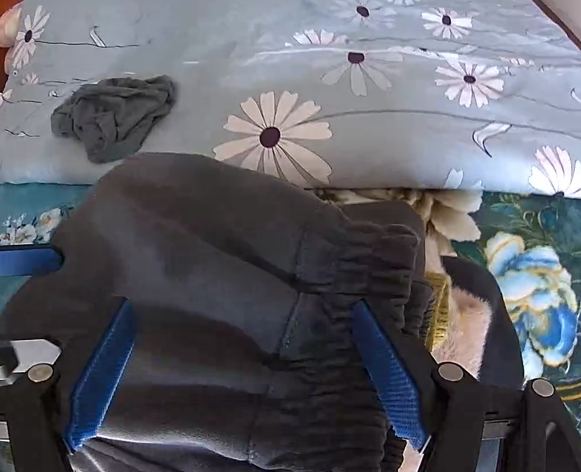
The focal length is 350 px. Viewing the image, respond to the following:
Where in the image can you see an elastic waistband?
[359, 274]

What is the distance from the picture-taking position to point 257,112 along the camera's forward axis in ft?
1.910

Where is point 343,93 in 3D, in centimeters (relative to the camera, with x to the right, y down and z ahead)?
(9.8, -24.4, 57.4)

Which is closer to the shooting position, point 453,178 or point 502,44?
point 453,178

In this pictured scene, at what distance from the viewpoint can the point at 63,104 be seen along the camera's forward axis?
0.665m

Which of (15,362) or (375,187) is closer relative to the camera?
(15,362)

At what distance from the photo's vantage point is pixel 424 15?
72.3 cm

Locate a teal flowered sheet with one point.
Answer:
(560, 274)

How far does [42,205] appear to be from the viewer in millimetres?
621

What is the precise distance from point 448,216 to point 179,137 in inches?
18.05

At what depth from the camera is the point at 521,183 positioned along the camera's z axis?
450 millimetres

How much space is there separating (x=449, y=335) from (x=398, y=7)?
0.874 metres

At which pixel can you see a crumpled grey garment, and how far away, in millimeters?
(115, 117), 565 millimeters

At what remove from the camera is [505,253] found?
43.3cm

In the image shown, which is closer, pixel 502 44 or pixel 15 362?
pixel 15 362

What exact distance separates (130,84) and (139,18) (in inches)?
18.84

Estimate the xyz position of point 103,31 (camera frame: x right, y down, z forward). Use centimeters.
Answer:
(-55.7, -62.7, 83.2)

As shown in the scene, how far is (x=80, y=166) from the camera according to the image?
0.607 metres

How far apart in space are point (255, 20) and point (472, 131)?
0.662 m

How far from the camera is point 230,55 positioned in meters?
0.723
